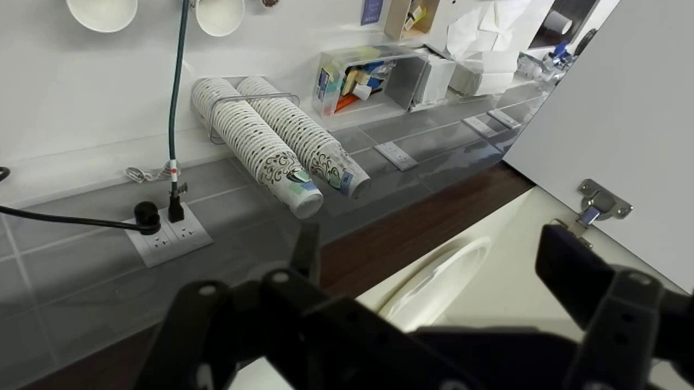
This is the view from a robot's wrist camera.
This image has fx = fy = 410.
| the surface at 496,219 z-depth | 0.50 meters |
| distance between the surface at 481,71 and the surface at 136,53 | 1.08 meters |
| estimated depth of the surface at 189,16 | 0.77 meters |
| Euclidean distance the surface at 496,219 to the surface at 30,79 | 0.75 meters |
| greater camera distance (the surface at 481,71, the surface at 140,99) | The surface at 481,71 |
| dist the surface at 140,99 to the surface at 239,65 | 0.22 meters |
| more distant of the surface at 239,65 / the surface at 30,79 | The surface at 239,65 |
